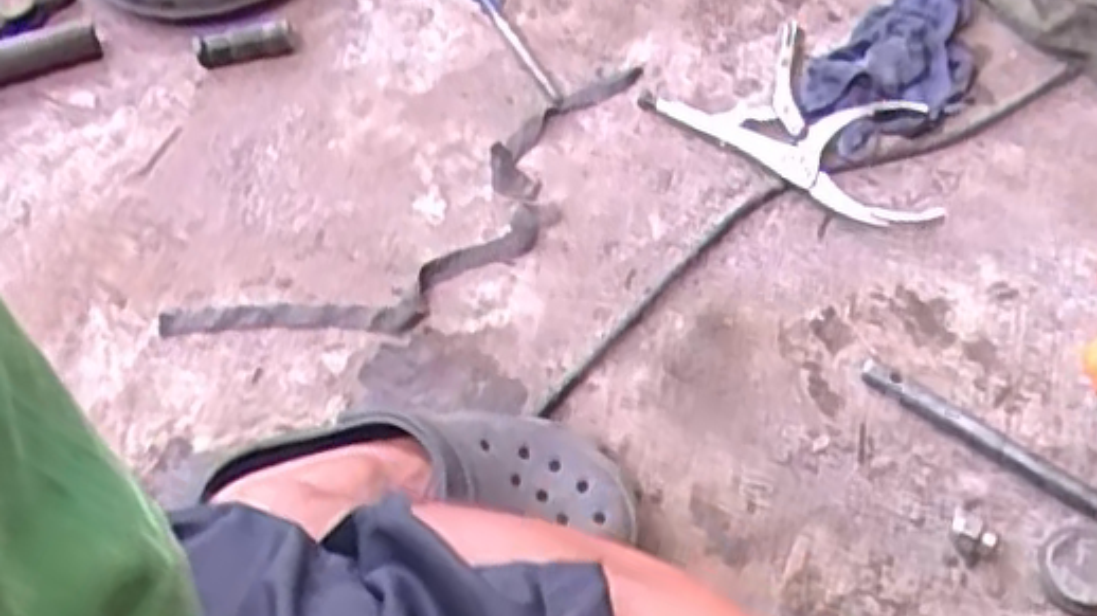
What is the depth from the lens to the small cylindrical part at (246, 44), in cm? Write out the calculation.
Edges: (195, 53), (296, 34)
Physical size parallel to the image plane ≈ 8.5 cm
Apparent size = √((296 - 195)² + (53 - 34)²) = 103 px
Focal length ≈ 1210 px
Depth = focal length × physical size / apparent size = 1210 × 8.5 / 103 = 99.9 cm
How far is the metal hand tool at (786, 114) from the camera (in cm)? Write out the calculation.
Edges: (647, 91), (892, 226)
Physical size parallel to the image plane ≈ 21.4 cm
Apparent size = √((892 - 647)² + (226 - 91)²) = 280 px
Depth = focal length × physical size / apparent size = 1210 × 21.4 / 280 = 92.5 cm
